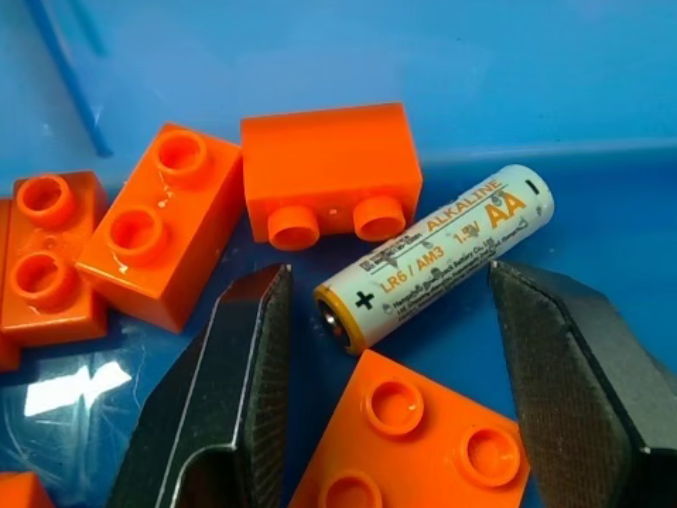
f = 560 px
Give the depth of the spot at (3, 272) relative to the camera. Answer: 95 mm.
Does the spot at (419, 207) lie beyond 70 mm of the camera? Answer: Yes.
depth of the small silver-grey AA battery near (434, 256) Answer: 101 mm.
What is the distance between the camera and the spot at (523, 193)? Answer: 109 mm.
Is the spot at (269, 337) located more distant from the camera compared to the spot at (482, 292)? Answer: No.
